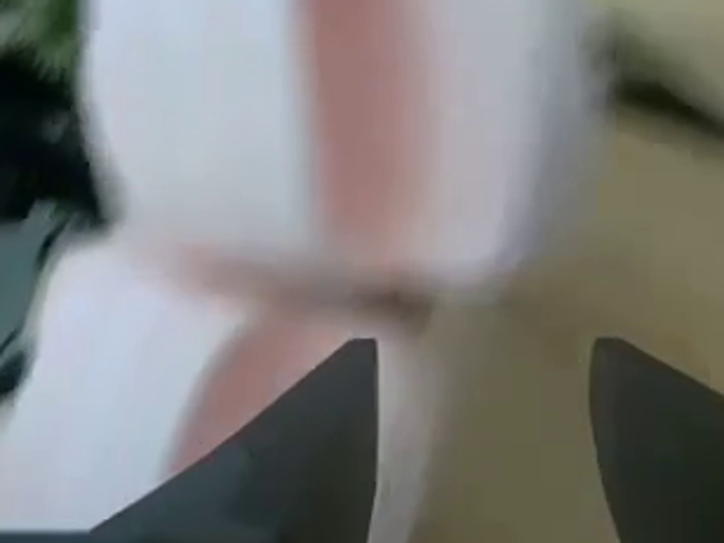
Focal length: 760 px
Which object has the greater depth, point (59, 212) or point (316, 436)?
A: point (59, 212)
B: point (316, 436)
A
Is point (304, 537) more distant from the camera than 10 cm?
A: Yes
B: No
B
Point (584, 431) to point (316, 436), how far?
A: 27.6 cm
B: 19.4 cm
A
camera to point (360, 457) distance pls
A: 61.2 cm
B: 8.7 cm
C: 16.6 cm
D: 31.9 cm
B
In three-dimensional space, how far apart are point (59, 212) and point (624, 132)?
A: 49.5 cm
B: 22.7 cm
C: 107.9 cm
A
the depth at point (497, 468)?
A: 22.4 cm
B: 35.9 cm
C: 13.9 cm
B
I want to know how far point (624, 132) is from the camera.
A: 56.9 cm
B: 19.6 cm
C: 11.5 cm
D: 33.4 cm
D
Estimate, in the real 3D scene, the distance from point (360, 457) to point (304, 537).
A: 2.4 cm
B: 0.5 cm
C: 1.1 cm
A
